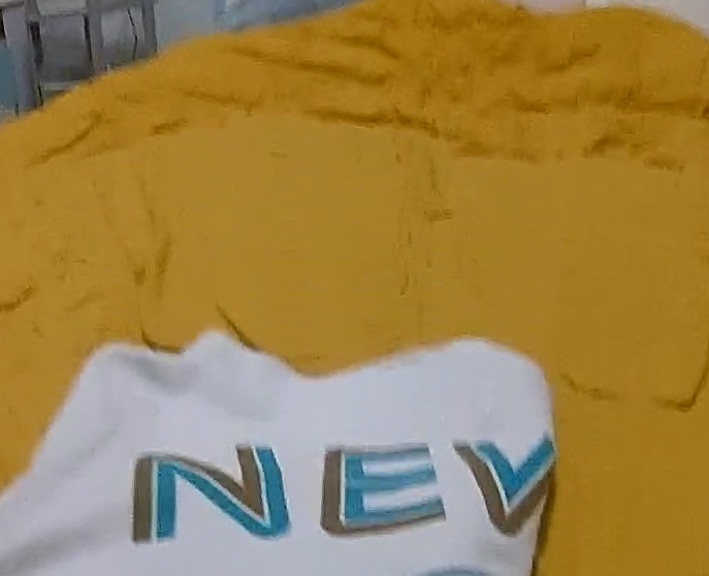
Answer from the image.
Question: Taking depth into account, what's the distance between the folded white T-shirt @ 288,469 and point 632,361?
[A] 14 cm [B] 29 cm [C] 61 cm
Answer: B

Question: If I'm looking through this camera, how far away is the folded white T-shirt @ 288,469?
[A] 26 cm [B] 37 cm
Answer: B

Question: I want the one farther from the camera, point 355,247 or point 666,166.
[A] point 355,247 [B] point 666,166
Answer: B

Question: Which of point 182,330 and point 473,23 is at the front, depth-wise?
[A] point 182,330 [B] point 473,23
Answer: A

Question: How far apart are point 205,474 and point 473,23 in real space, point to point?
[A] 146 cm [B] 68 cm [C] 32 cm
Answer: A

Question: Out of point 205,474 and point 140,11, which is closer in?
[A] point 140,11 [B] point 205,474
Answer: B

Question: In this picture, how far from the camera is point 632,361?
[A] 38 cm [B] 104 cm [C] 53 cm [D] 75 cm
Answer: C

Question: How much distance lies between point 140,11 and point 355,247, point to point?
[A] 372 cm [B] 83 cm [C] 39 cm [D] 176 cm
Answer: D

